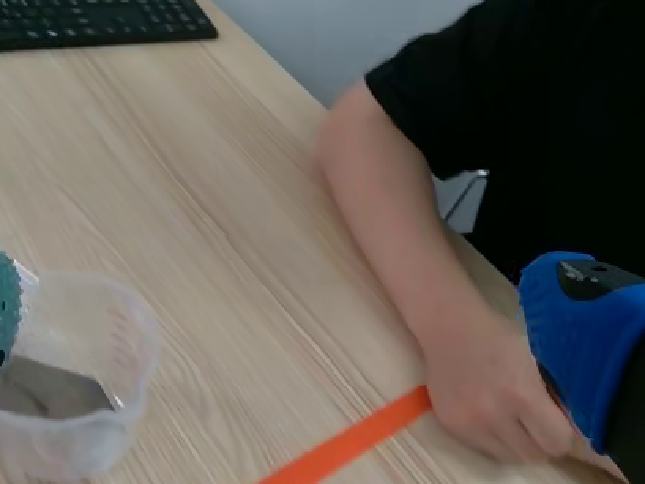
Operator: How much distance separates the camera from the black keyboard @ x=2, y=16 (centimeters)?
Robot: I'd say 63.0cm.
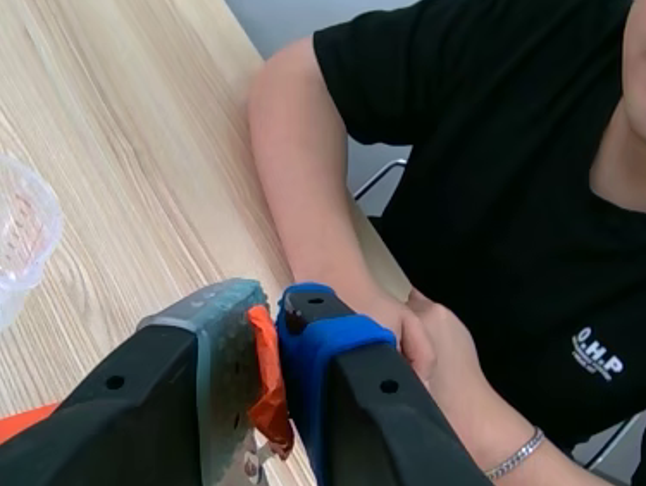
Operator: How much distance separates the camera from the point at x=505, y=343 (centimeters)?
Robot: I'd say 63.7cm.
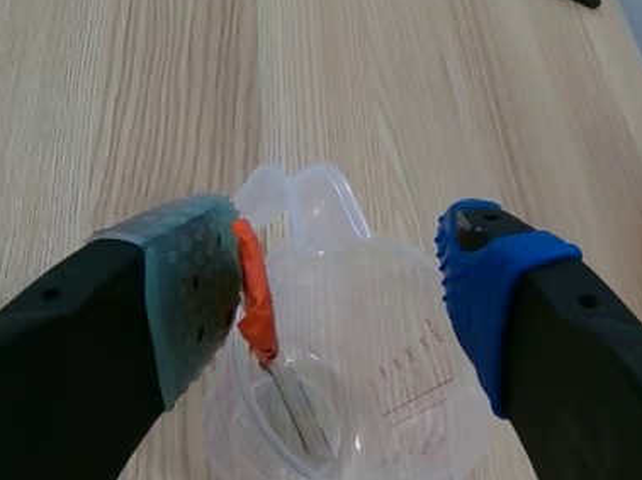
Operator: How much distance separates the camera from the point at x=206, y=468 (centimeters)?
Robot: I'd say 26.4cm.
